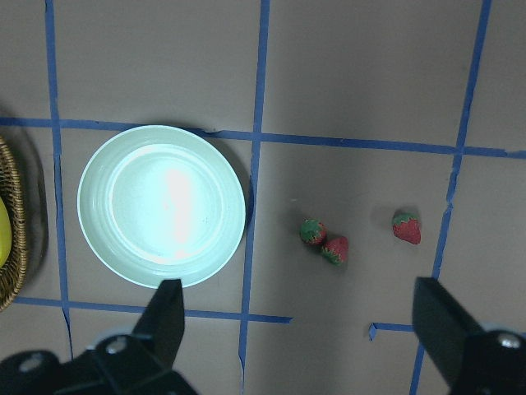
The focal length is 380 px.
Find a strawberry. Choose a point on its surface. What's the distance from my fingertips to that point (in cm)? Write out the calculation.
Where the fingertips would meet: pixel (297, 289), depth ≈ 15.9 cm
Strawberry: pixel (406, 226), depth ≈ 44.2 cm
Ahead = object depth − fingertip depth = 44.2 − 15.9 = 28.3 cm
Right of the fingertips ≈ 14.6 cm
Down from the fingertips ≈ -0.3 cm
Distance = √(ahead² + right² + down²) = √(28.3² + 14.6² + (-0.3)²) = 31.8 cm
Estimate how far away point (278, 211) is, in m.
0.470
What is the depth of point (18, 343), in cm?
51.9
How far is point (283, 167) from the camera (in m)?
0.457
